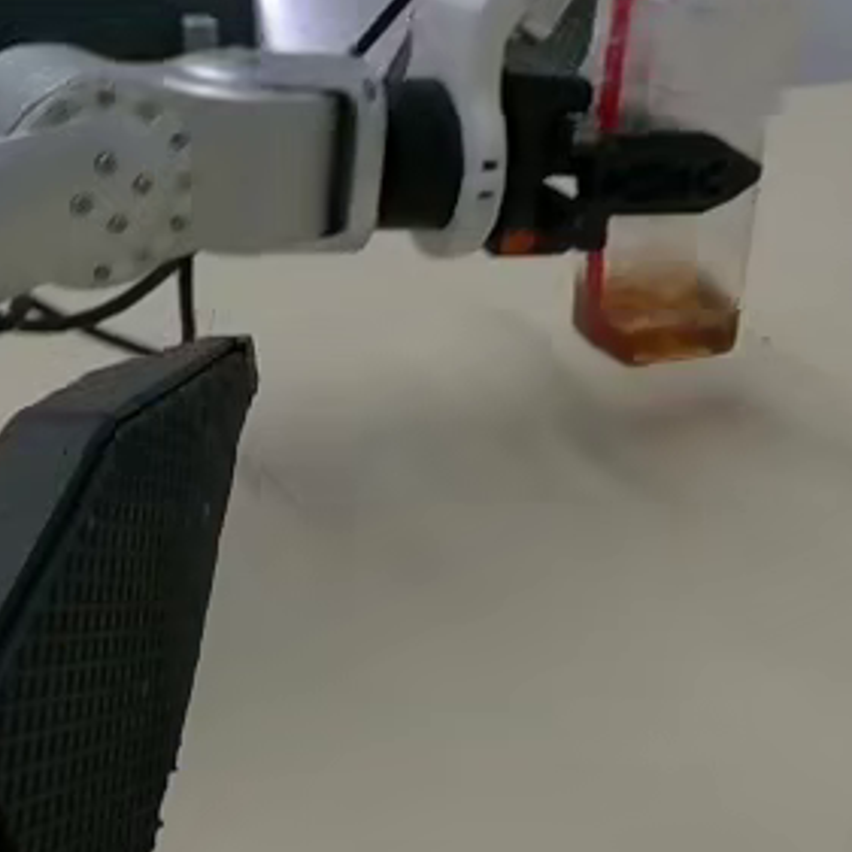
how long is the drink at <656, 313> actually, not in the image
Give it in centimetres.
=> 5.9cm
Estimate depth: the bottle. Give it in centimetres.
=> 37.3cm
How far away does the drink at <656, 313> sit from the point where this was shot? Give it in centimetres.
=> 41.3cm
